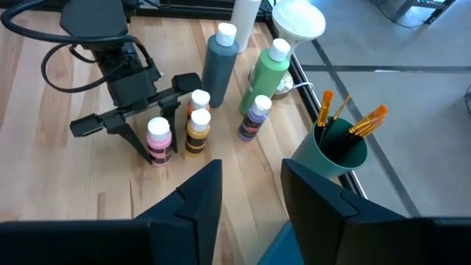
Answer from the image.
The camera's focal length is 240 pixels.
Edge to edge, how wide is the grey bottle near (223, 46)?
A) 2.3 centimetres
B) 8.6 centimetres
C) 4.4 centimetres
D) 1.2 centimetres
C)
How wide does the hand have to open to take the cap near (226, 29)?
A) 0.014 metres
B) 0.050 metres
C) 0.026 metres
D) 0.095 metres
C)
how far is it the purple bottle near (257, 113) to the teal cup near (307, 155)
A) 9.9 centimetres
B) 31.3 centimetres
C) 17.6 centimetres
A)
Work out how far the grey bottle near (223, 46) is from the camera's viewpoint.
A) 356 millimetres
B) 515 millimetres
A)
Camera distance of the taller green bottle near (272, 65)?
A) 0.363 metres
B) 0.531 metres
A)
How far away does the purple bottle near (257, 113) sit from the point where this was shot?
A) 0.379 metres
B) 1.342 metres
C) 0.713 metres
A)
